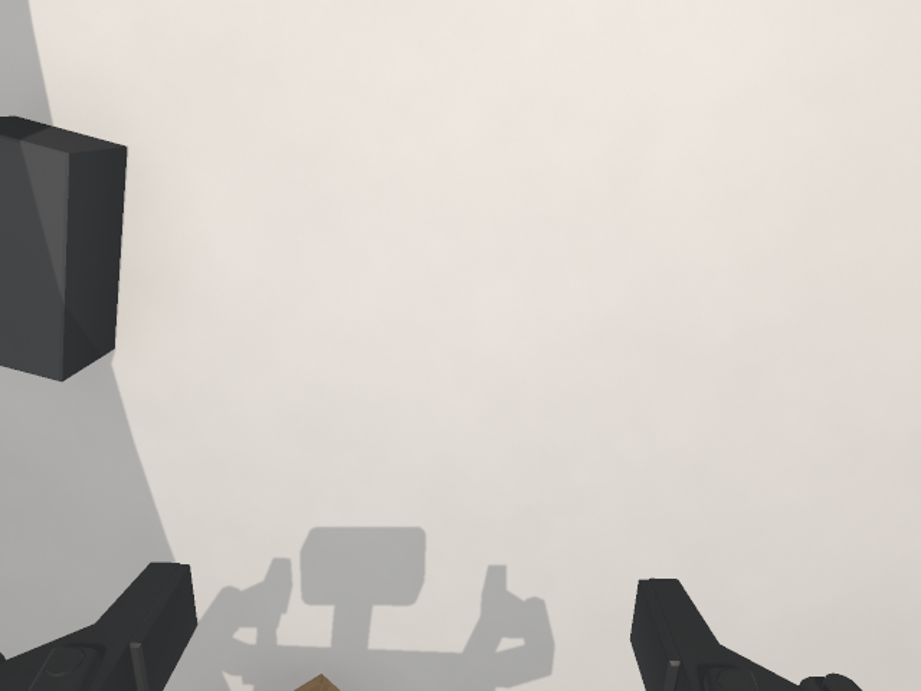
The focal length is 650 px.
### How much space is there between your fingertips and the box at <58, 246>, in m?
about 0.187 metres

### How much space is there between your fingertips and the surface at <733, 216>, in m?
about 0.188 metres

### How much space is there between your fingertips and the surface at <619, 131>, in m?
about 0.180 metres

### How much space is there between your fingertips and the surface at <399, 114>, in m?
about 0.176 metres

